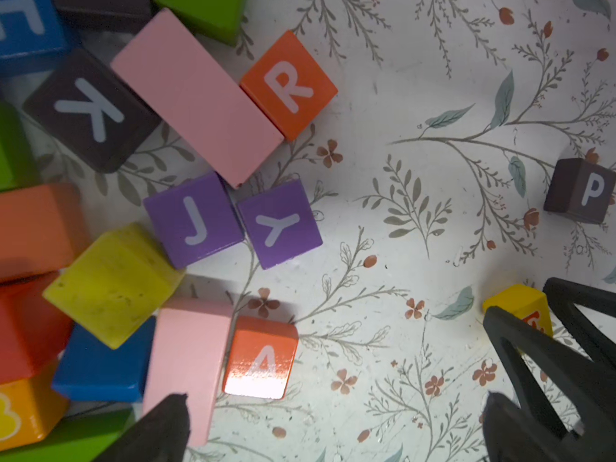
The span of the pink block at (x=170, y=70) from edge to edge is 3 cm.
Looking through the camera, the pink block at (x=170, y=70) is about 12 cm away.
In this image, the depth of the yellow block at (x=121, y=280) is roughly 11 cm.
